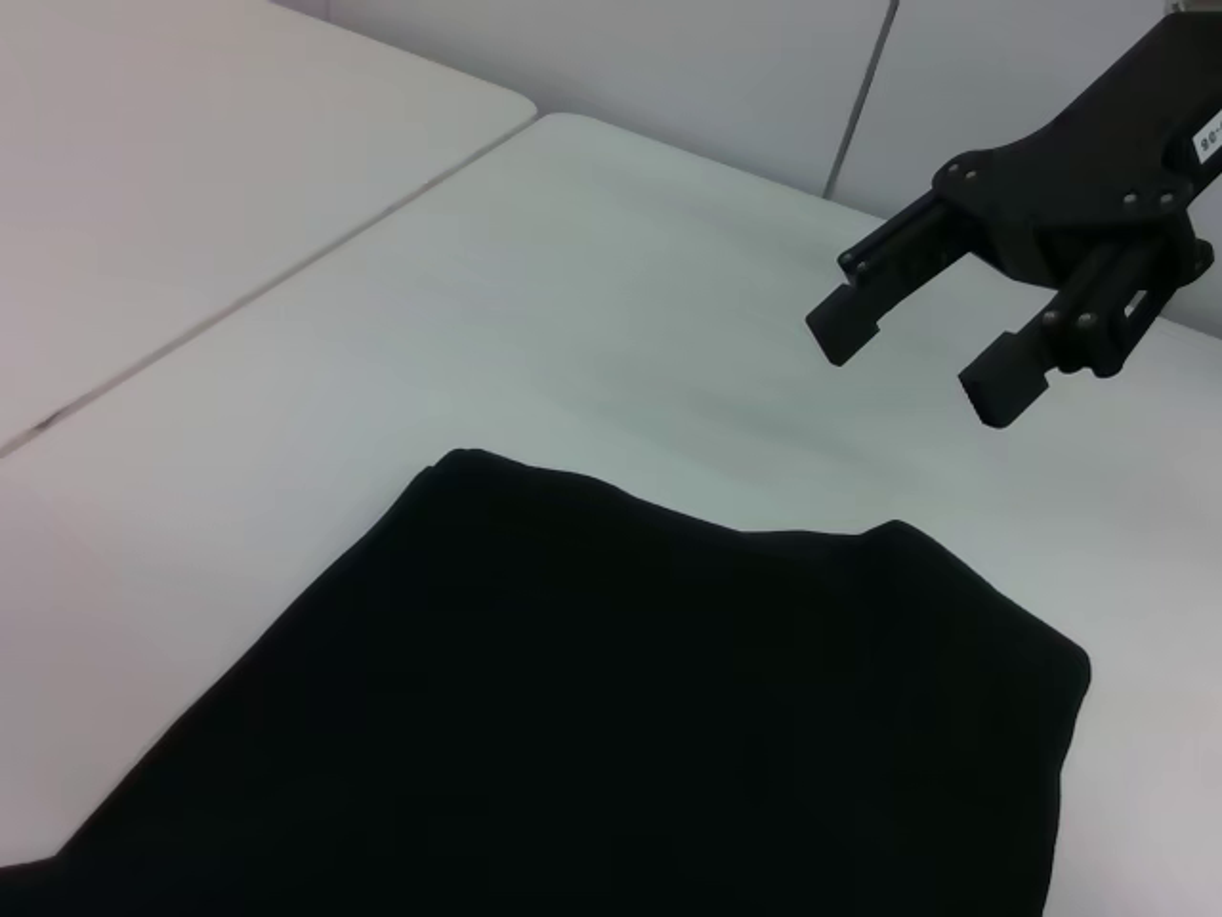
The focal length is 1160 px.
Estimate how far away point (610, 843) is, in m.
0.330
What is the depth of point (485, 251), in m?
0.620
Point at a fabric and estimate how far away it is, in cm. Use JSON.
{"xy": [562, 696], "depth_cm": 37.0}
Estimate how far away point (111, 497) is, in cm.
40.7
